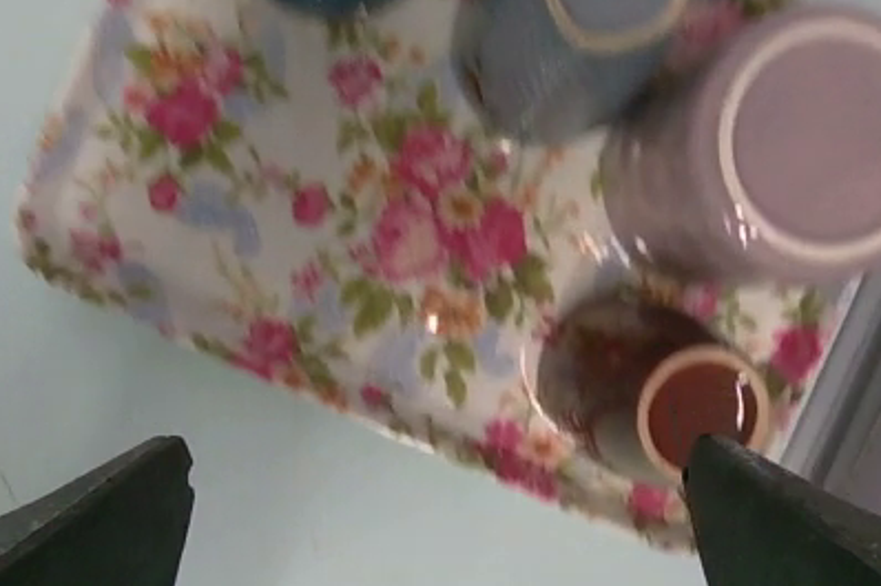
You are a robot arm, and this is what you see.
Operator: Relative to the TCP, is the floral tray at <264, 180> off to the right? Write 1 for yes and 0 for no.
Robot: 0
Operator: Is the mug at <563, 36> at a distance of less than 6.9 centimetres from the tips of the gripper fingers? Write 1 for yes and 0 for no.
Robot: 0
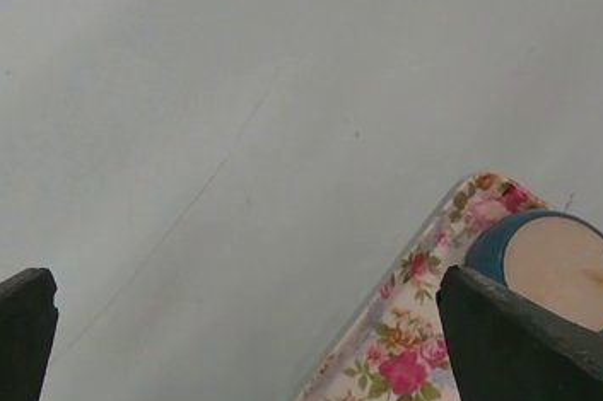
Operator: Relative to the TCP, is the blue mug at <542, 253> off to the right? Write 1 for yes and 0 for no.
Robot: 1
